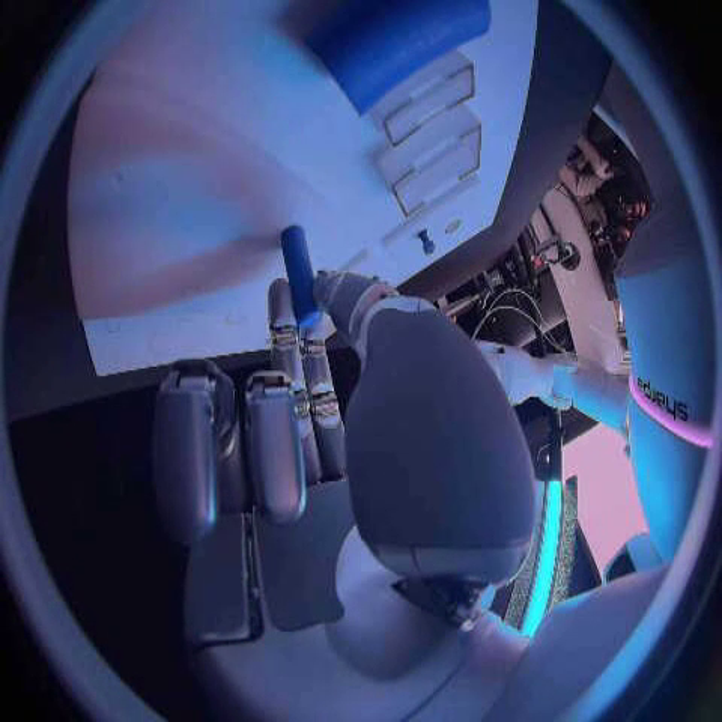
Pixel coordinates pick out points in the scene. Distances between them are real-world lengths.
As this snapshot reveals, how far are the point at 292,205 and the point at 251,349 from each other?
0.220 metres

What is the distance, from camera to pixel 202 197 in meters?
0.072

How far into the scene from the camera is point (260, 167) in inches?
3.07

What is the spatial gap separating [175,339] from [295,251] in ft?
0.501

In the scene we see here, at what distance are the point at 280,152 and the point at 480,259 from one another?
526mm

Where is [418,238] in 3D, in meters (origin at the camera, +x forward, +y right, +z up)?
(0.213, 0.072, 0.112)

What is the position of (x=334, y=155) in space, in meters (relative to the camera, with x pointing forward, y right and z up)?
(0.092, -0.012, 0.092)

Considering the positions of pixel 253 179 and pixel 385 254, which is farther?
pixel 385 254

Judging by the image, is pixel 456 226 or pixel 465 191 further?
pixel 456 226

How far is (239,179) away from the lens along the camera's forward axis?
77mm

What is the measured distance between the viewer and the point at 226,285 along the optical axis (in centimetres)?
13.8

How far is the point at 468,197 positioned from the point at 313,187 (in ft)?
0.566

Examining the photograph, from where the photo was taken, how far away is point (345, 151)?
0.301 feet

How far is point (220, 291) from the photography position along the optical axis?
0.457 feet

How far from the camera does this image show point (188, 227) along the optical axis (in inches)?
3.12

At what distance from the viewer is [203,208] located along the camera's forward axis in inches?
3.04

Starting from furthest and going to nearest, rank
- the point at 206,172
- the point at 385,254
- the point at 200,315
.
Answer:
the point at 385,254 → the point at 200,315 → the point at 206,172

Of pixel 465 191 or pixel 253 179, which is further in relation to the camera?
pixel 465 191

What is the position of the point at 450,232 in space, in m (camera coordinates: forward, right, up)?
(0.229, 0.122, 0.133)

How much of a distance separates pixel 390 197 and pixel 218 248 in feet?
0.428

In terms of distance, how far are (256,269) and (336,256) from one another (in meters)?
0.075

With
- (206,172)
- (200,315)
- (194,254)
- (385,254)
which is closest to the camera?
(206,172)

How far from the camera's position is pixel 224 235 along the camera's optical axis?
0.100 metres
